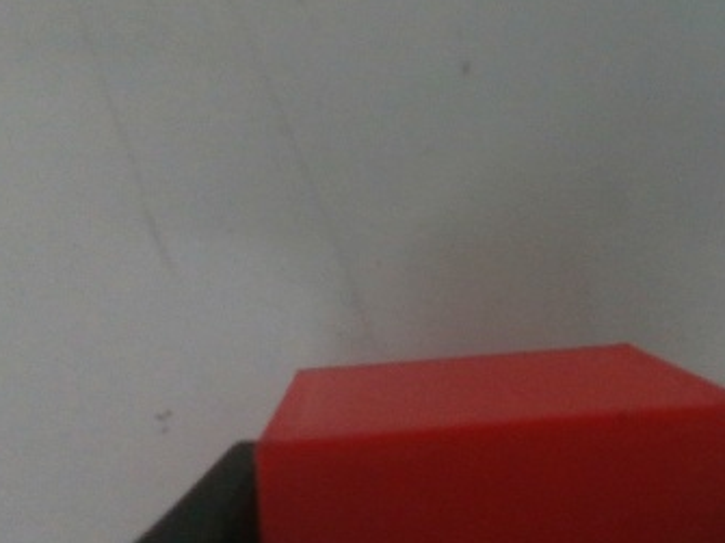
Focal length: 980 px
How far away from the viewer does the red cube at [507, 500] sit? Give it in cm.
9.9 cm
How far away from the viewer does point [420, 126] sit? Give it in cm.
16.8 cm
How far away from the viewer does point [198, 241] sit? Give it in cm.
16.4 cm
